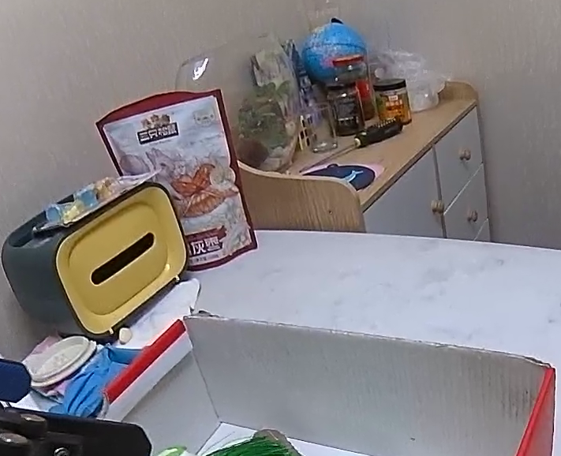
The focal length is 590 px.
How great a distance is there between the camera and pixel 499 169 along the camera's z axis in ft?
4.023

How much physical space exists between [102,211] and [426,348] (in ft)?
1.359

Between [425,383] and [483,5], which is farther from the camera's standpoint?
[483,5]

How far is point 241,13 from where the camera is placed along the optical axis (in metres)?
1.078

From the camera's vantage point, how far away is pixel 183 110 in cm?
69.4

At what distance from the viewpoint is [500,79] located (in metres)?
1.137

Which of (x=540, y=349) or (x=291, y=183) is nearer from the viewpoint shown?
(x=540, y=349)

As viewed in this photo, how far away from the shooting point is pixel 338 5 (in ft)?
4.121

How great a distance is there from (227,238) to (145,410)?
0.374m

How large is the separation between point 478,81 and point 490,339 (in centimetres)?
82.7

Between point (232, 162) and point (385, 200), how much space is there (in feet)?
0.754

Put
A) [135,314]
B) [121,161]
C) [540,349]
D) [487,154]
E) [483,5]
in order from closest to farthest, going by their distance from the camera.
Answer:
[540,349], [135,314], [121,161], [483,5], [487,154]

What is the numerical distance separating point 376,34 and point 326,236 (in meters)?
0.669

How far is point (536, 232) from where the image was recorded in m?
1.233

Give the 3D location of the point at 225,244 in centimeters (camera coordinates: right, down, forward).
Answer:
(-7.0, 2.0, 75.4)

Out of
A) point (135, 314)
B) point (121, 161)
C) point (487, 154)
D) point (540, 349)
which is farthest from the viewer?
point (487, 154)

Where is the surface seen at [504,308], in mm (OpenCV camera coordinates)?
(209, 71, 522)

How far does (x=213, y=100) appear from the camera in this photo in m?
0.688

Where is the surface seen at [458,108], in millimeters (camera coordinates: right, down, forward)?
(341, -245, 1117)

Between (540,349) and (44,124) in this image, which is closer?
(540,349)

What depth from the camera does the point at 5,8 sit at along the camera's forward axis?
2.276 feet

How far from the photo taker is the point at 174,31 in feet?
3.098

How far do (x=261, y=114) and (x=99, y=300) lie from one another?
44.9 centimetres
